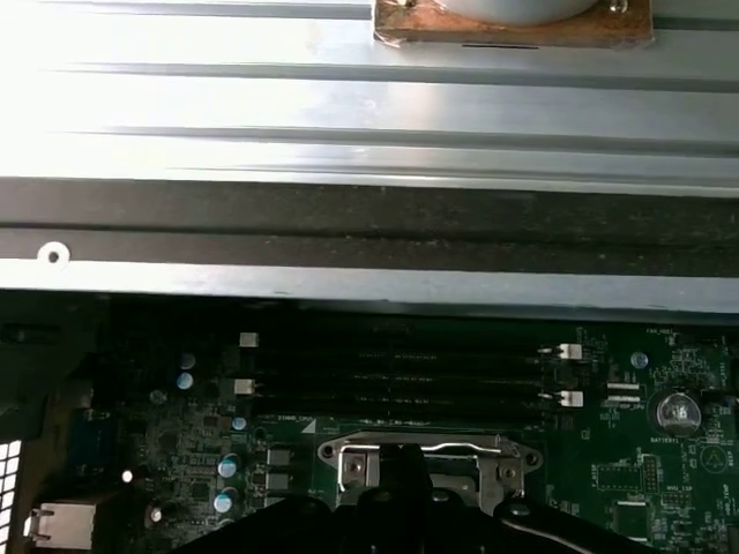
camera-nearest of the spot at <553, 98> and the spot at <487, 518> - the spot at <487, 518>
foreground pick, the spot at <452, 274> vs the spot at <517, 24> - the spot at <452, 274>
line length the spot at <553, 98> to the spot at <124, 186> - 25.1 cm
camera range to the spot at <439, 346> - 21.7 cm
the spot at <452, 274> distance from the spot at <517, 24> - 24.1 cm
